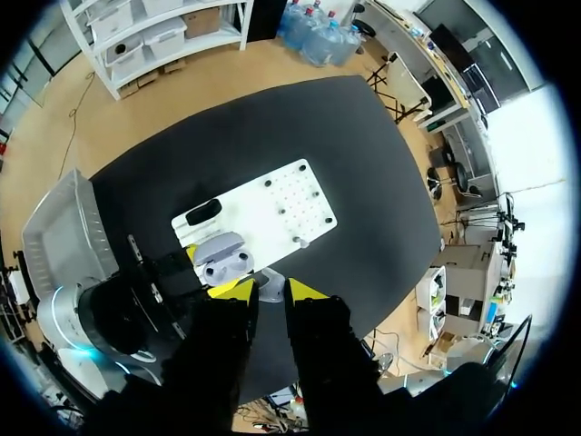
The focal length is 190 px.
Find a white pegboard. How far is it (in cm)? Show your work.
Position in the image: (279, 208)
Edge pixels: (237, 188), (273, 262)
Apparent span = √((273 − 237)² + (262 − 188)²) = 82 px
Real span ≈ 15.6 cm
Distance = focal length × real span / apparent span = 190 × 15.6 / 82 = 36.1 cm
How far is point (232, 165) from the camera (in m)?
0.362
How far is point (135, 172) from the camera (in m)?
0.312
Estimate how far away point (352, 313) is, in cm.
39.4
